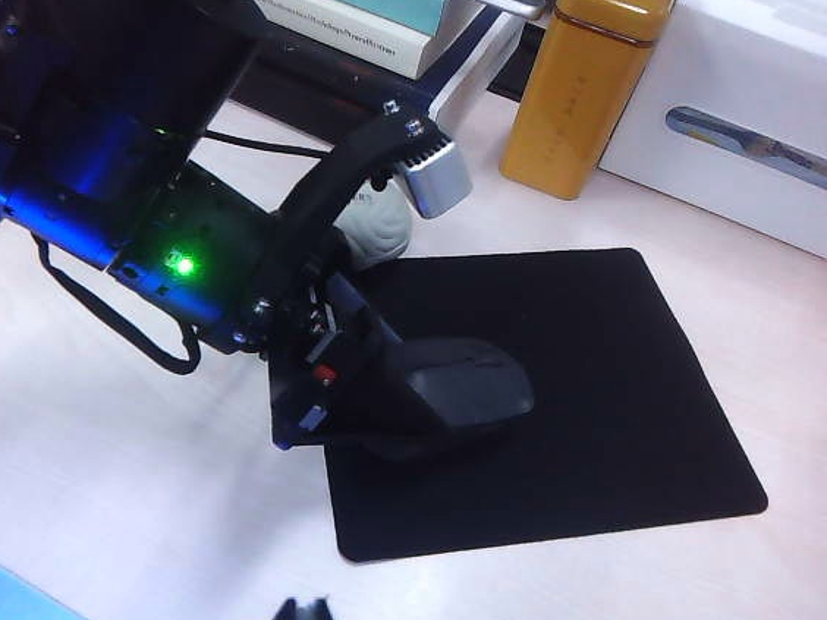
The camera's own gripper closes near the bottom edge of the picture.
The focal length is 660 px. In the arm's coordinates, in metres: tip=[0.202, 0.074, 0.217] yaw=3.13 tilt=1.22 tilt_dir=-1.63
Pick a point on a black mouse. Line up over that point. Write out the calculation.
Black mouse: at (464, 387)
Spot straight below the gripper: below the image
Gap right in the image ≈ 0.068 m
Gap up in the image ≈ 0.147 m
Image right, in the arm's axes = (cos(yaw), sin(yaw)) = (cos(3.13), sin(3.13)) = (-1.000, 0.012)
Image up, in the arm's axes = (-sin(yaw), cos(yaw)) = (-0.012, -1.000)
Move = gap right · image right + gap up · image up = 0.068 · (-1.000, 0.012) + 0.147 · (-0.012, -1.000) = (-0.070, -0.146) m
Goal = tip + move = (0.202, 0.074) + (-0.070, -0.146) = (0.132, -0.072) m
Distance to move = √((-0.070)² + (-0.146)²) = 0.162 m
Already lined up (within 0.02 m)? 0.162 ≥ 0.02, so no
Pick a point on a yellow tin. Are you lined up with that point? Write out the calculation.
Yellow tin: at (581, 82)
Spot straight below the gripper: below the image
Gap right in the image ≈ 0.143 m
Gap up in the image ≈ 0.341 m
Image right, in the arm's axes = (cos(yaw), sin(yaw)) = (cos(3.13), sin(3.13)) = (-1.000, 0.012)
Image up, in the arm's axes = (-sin(yaw), cos(yaw)) = (-0.012, -1.000)
Move = gap right · image right + gap up · image up = 0.143 · (-1.000, 0.012) + 0.341 · (-0.012, -1.000) = (-0.147, -0.339) m
Goal = tip + move = (0.202, 0.074) + (-0.147, -0.339) = (0.055, -0.265) m
Distance to move = √((-0.147)² + (-0.339)²) = 0.369 m
Lined up (within 0.02 m)? 0.369 ≥ 0.02, so no
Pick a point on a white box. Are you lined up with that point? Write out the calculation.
White box: at (739, 117)
Spot straight below the gripper: below the image
Gap right in the image ≈ 0.247 m
Gap up in the image ≈ 0.340 m
Image right, in the arm's axes = (cos(yaw), sin(yaw)) = (cos(3.13), sin(3.13)) = (-1.000, 0.012)
Image up, in the arm's axes = (-sin(yaw), cos(yaw)) = (-0.012, -1.000)
Move = gap right · image right + gap up · image up = 0.247 · (-1.000, 0.012) + 0.340 · (-0.012, -1.000) = (-0.251, -0.337) m
Goal = tip + move = (0.202, 0.074) + (-0.251, -0.337) = (-0.049, -0.263) m
Distance to move = √((-0.251)² + (-0.337)²) = 0.420 m
Lined up (within 0.02 m)? 0.420 ≥ 0.02, so no
